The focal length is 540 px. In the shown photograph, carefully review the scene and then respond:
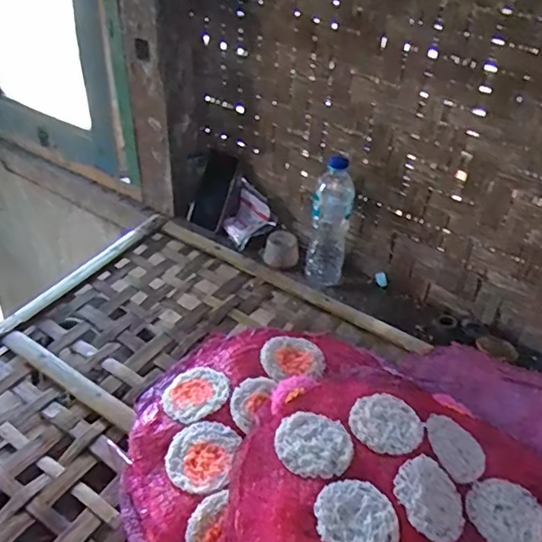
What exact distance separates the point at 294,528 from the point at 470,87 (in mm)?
546

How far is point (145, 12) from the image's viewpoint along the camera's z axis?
0.798 metres

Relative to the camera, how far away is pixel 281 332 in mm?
704

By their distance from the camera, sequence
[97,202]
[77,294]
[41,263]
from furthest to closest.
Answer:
[41,263] > [97,202] > [77,294]

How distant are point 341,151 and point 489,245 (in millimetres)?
261

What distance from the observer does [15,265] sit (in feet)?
4.893

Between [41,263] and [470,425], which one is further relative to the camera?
[41,263]

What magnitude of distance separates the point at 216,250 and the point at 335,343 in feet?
0.790

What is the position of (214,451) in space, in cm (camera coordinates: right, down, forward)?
(-5.8, 18.6, 55.6)

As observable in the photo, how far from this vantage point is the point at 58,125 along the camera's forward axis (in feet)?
3.606

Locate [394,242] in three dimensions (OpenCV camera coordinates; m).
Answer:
(0.203, -0.047, 0.886)

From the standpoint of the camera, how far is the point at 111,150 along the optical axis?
3.474 feet

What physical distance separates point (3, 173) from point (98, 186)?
0.813 ft

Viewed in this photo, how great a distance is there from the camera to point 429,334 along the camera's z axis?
835mm

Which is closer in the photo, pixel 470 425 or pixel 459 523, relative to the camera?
pixel 459 523

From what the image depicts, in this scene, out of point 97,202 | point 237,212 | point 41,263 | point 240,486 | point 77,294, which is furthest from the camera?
point 41,263

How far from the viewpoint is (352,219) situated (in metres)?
0.893

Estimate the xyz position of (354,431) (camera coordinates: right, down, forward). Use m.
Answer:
(0.089, 0.170, 0.572)

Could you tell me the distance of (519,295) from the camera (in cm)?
79.0

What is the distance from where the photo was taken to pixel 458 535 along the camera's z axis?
1.684 feet

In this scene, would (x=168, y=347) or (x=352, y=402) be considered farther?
(x=168, y=347)

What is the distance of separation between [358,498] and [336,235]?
470mm

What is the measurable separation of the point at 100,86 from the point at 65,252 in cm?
45.1
